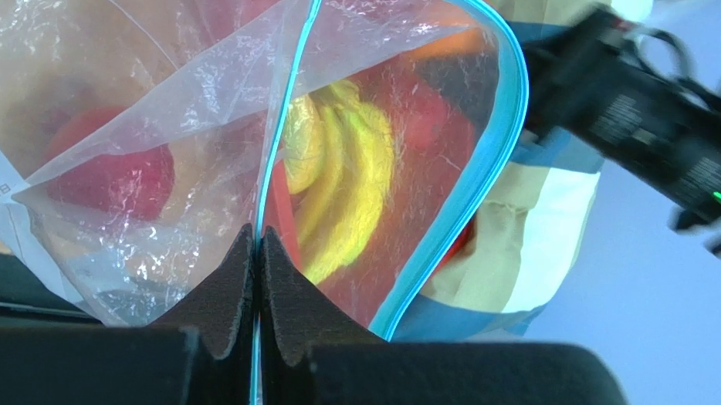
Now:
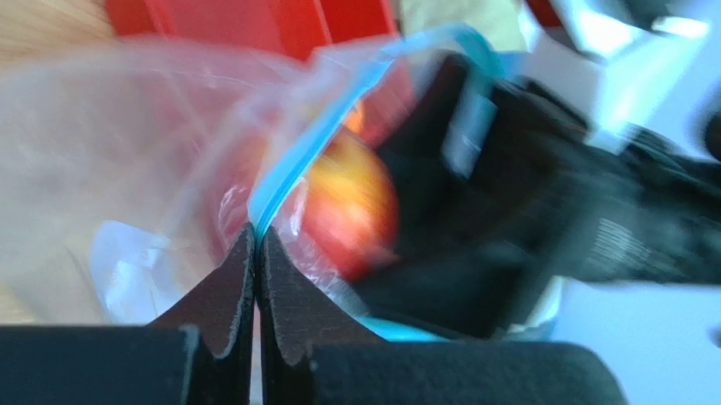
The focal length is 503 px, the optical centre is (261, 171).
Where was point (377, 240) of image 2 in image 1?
moved
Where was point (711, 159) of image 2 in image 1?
moved
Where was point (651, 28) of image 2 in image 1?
moved
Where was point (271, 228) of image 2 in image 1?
moved
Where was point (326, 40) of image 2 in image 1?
out of view
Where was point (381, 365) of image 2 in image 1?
on the gripper
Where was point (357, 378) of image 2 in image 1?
on the gripper
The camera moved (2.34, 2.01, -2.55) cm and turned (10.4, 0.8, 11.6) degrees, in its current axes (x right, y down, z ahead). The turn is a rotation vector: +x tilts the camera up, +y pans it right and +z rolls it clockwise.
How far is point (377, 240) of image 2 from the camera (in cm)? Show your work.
In image 1: it moved, so can't triangulate
Depth: about 19.0 cm
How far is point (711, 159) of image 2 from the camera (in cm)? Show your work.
In image 1: it moved, so can't triangulate
Depth: about 18.8 cm
